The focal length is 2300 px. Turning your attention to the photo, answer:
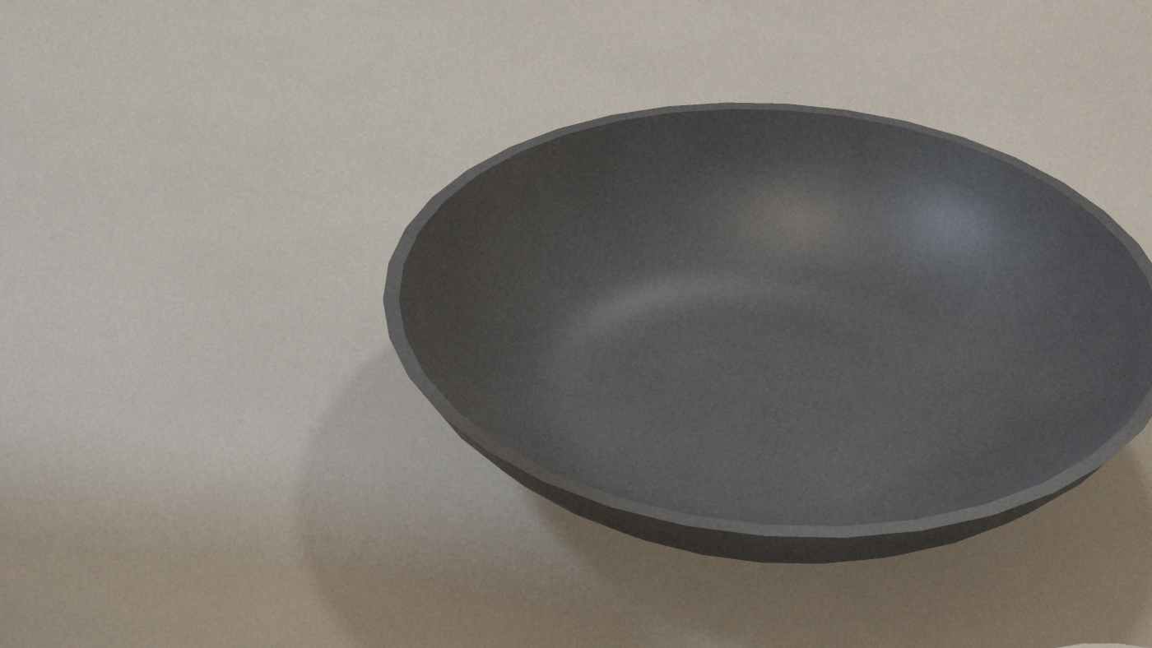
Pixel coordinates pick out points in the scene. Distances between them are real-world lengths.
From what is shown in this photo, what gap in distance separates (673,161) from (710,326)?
0.042 meters

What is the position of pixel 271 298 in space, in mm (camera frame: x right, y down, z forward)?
(-65, -5, 494)

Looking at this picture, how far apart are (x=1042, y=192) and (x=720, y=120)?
7.2 cm

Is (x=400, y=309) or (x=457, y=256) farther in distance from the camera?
(x=457, y=256)

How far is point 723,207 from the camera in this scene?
500 mm

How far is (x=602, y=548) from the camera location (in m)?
0.426

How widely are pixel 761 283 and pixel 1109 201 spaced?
0.096 meters

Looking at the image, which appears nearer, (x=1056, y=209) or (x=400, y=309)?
(x=400, y=309)

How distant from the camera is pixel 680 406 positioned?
1.499 feet

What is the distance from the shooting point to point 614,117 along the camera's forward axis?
49.8 cm

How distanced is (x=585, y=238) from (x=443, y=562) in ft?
0.312

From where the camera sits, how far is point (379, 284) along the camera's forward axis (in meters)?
0.500

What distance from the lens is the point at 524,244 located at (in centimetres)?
48.1

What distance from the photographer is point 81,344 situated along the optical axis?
0.479m

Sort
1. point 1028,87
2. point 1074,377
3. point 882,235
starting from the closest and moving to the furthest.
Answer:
point 1074,377 < point 882,235 < point 1028,87

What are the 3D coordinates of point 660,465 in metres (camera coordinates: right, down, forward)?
(0.016, 0.027, 0.441)

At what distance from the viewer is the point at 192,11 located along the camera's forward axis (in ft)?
2.000
